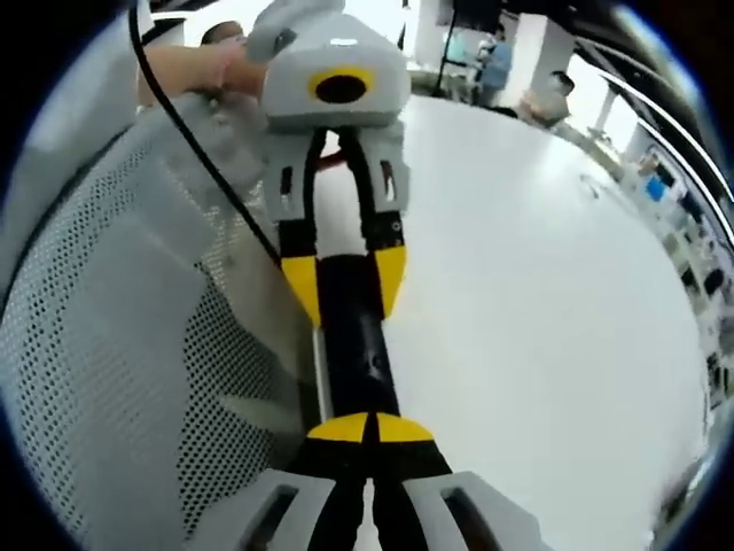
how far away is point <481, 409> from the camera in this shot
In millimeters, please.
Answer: Estimated at 134 mm.
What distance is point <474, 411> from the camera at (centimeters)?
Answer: That's 13.3 cm.
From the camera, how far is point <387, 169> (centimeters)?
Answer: Approximately 13.3 cm.
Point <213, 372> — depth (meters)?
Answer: The depth is 0.133 m.
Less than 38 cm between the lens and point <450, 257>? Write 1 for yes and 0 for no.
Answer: 1
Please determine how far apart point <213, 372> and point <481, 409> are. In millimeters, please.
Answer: Estimated: 179 mm.
